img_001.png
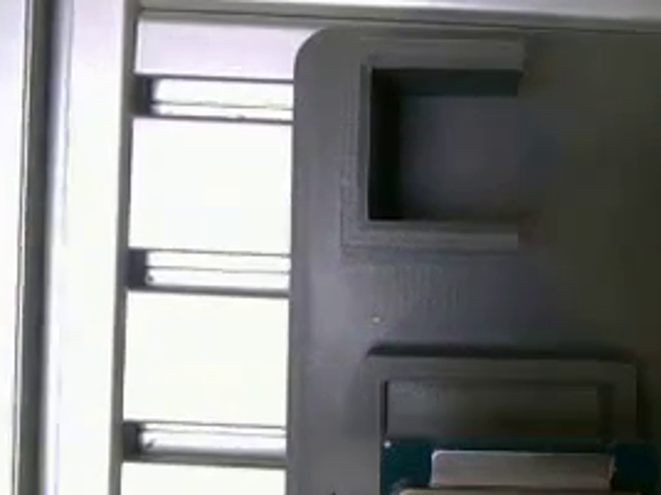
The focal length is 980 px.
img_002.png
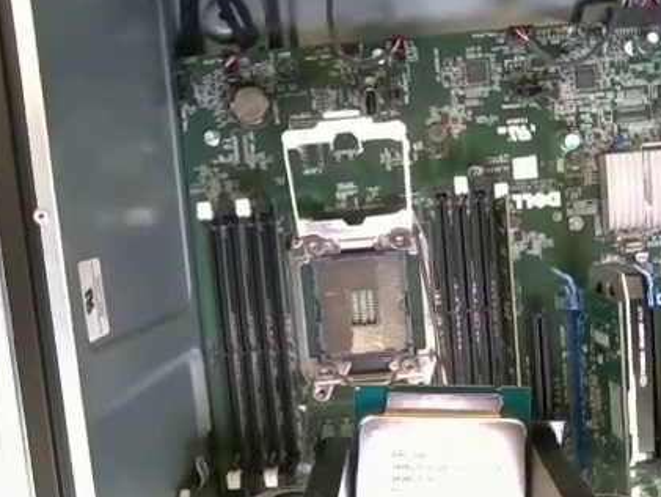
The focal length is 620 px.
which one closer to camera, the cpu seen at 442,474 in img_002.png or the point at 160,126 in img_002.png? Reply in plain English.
Of the cpu seen at 442,474 in img_002.png and the point at 160,126 in img_002.png, the shallower in depth is the cpu seen at 442,474 in img_002.png.
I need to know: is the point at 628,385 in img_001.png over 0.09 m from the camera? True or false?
true
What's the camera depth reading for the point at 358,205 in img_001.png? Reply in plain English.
The point at 358,205 in img_001.png appears at a camera distance of 0.177 m.
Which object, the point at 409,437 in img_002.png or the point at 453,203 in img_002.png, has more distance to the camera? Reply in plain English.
Comparing the point at 453,203 in img_002.png and the point at 409,437 in img_002.png, the more distant object is the point at 453,203 in img_002.png.
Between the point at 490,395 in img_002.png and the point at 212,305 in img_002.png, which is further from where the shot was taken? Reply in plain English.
Given the point at 212,305 in img_002.png and the point at 490,395 in img_002.png, the farther one from the lens is the point at 212,305 in img_002.png.
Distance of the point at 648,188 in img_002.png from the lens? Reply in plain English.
The point at 648,188 in img_002.png is at a depth of 0.318 m.
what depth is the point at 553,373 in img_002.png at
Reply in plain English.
The camera sees the point at 553,373 in img_002.png at a depth of 0.337 m.
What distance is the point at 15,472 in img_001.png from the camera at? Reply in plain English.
The point at 15,472 in img_001.png sits 0.232 m from the camera.
